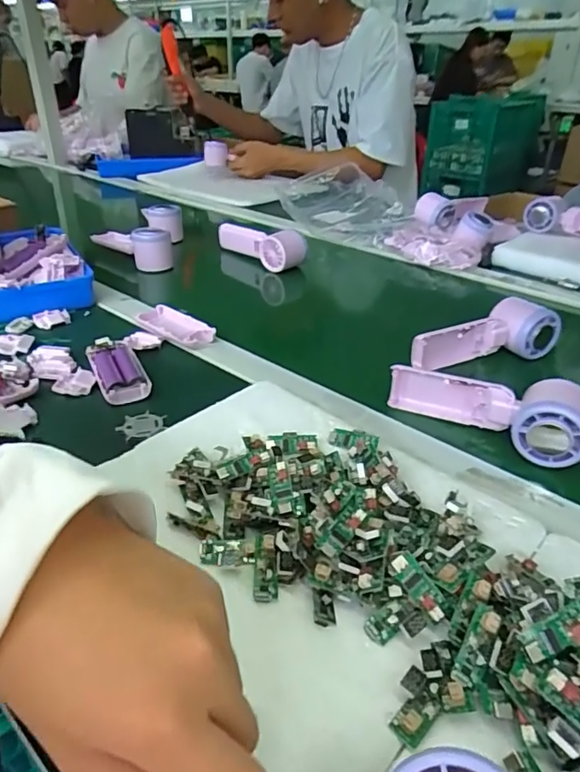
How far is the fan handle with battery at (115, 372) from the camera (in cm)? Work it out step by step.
Endpoints: (105, 337), (132, 403)
Actual span ≈ 7.0 cm
Apparent span = √((132 − 105)² + (403 − 337)²) = 71 px
Focal length ≈ 530 px
Depth = focal length × actual span ÷ apparent span = 530 × 7.0 ÷ 71 = 52.3 cm
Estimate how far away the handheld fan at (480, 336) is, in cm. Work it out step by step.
Endpoints: (412, 340), (561, 324)
Actual span ≈ 16.0 cm
Apparent span = √((561 − 412)² + (340 − 324)²) = 150 px
Depth = focal length × actual span ÷ apparent span = 530 × 16.0 ÷ 150 = 56.5 cm
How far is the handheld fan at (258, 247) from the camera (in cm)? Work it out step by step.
Endpoints: (219, 244), (306, 254)
Actual span ≈ 14.1 cm
Apparent span = √((306 − 219)² + (254 − 244)²) = 88 px
Depth = focal length × actual span ÷ apparent span = 530 × 14.1 ÷ 88 = 84.9 cm
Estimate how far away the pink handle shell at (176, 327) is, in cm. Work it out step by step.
Endpoints: (142, 312), (212, 343)
Actual span ≈ 8.7 cm
Apparent span = √((212 − 142)² + (343 − 312)²) = 77 px
Depth = focal length × actual span ÷ apparent span = 530 × 8.7 ÷ 77 = 59.9 cm
